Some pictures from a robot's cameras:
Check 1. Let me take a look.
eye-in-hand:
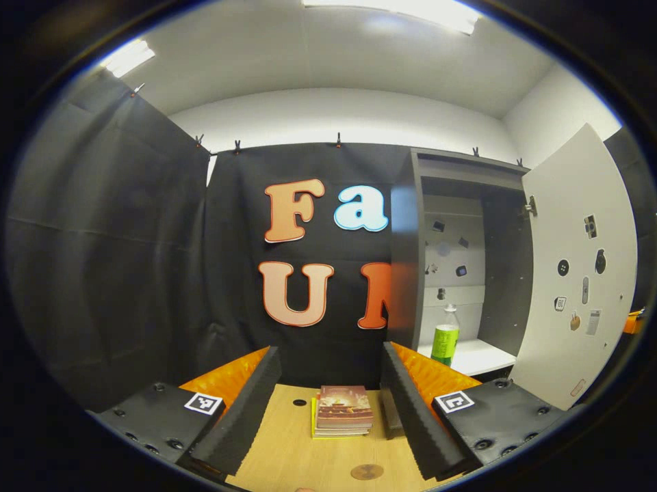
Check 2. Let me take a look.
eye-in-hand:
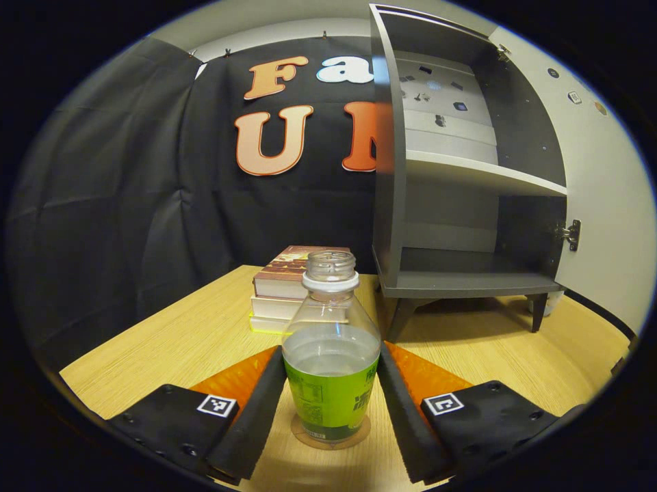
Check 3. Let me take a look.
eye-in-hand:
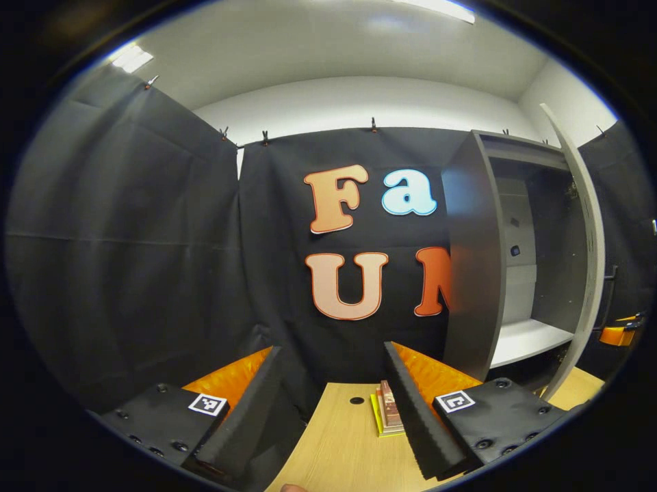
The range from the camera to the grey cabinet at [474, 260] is 51cm.
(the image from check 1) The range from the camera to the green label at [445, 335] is 45cm.
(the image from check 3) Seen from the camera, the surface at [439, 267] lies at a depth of 81cm.
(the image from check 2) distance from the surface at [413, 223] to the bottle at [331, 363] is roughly 51cm
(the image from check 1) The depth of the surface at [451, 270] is 73cm.
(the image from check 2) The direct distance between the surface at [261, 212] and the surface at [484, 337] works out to 85cm.
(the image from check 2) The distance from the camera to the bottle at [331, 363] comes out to 11cm.
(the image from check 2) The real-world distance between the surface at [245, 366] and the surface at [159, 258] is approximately 86cm.
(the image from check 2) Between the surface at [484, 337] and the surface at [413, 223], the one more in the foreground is the surface at [484, 337].
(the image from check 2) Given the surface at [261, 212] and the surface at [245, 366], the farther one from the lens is the surface at [261, 212].
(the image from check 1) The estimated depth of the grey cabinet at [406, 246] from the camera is 58cm.
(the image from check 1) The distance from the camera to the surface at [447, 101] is 152cm.
